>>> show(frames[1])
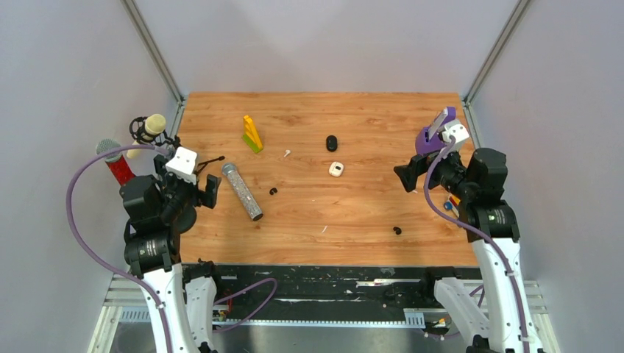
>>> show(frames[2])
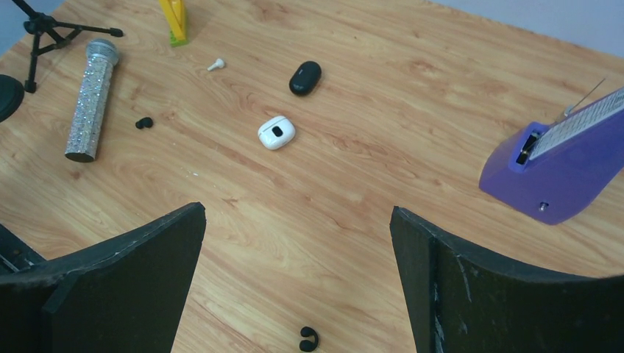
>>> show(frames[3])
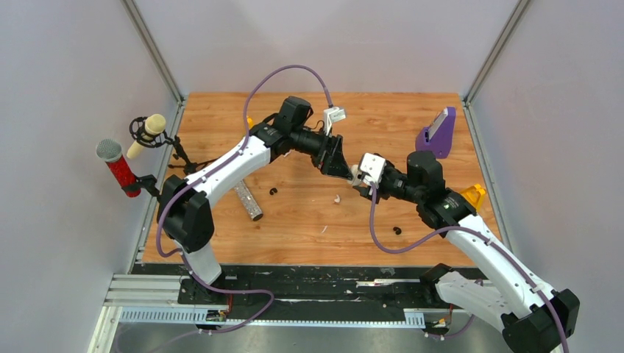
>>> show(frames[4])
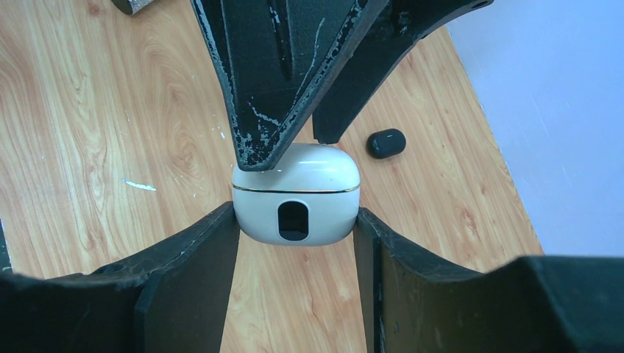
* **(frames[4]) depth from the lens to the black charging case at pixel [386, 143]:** 18 in
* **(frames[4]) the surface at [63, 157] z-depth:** 12 in
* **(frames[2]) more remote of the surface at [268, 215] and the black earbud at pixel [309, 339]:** the surface at [268, 215]
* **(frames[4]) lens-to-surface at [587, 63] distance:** 18 in
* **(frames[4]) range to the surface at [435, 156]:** 20 in
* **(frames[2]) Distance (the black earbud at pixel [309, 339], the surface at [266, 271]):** 4 in
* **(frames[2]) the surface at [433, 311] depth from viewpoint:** 4 in
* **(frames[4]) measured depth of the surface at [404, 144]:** 18 in
